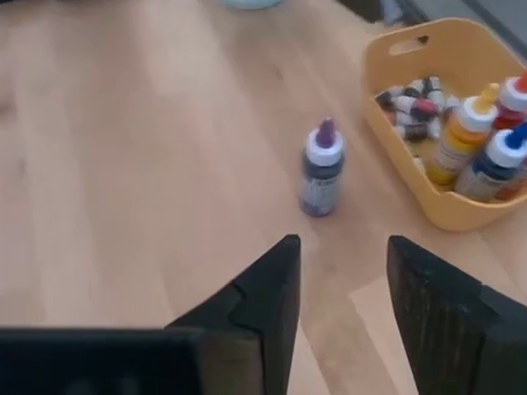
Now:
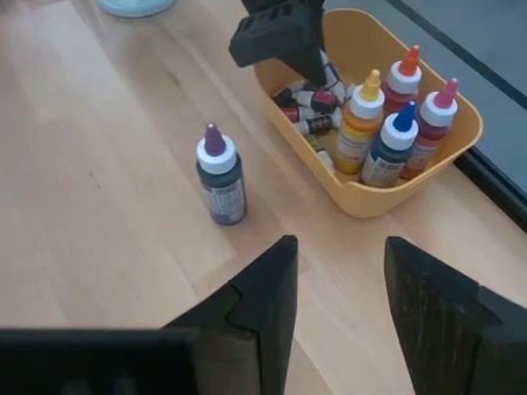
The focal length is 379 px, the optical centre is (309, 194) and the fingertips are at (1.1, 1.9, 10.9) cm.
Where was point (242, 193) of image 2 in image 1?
[337, 188]
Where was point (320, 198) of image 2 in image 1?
[408, 204]
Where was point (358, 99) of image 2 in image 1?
[468, 110]
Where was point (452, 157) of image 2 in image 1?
out of view
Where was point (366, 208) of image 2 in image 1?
[456, 221]
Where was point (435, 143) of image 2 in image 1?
out of view
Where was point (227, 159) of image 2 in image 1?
[334, 152]
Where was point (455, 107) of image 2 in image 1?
out of view
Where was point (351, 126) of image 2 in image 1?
[455, 136]
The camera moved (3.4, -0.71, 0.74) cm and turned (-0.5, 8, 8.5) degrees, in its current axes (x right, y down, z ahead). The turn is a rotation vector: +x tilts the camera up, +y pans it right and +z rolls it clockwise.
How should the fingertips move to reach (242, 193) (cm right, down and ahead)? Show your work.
Match in image 1: (337, 188)
Lens distortion: small
With the camera's turn undone = (337, 188) rotated by (0.5, -8, -8.5) degrees = (283, 185)
Shift in x = 283 - 242 = 41 px
Pixels from centre = 283 - 309 = -26 px
Depth = (focal length · move right - pixels from centre · move ahead) / shift = (379 · 3.4 - (-26) · 0.74) / 41 = (1288.6 - (-19.24)) / 41 = 1307.84 / 41 = 31.9 cm
Right of the camera = (x - centre x) · depth / focal length = (242 - 309) · 31.9 / 379 = -5.6 cm
Down from the camera = (y - centre y) · depth / focal length = (193 - 194) · 31.9 / 379 = -0.1 cm
Offset = (right, down, depth) - fingertips = (-5.6, -0.1, 31.9) - (1.1, 1.9, 10.9) = (-6.7, -2.0, 21.0) cm
Would closing now pinch that exact spot? no
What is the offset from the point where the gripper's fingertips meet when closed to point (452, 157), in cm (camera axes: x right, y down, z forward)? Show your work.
Match in image 1: out of view, so can't triangulate
Estimated depth ≈ 30.8 cm
Right of the camera = (x - centre x) · depth / focal length = (452 - 309) · 30.8 / 379 = 11.6 cm
Down from the camera = (y - centre y) · depth / focal length = (157 - 194) · 30.8 / 379 = -3.0 cm
Offset = (right, down, depth) - fingertips = (11.6, -3.0, 30.8) - (1.1, 1.9, 10.9) = (10.5, -4.9, 19.9) cm
Would closing now pinch that exact spot? no
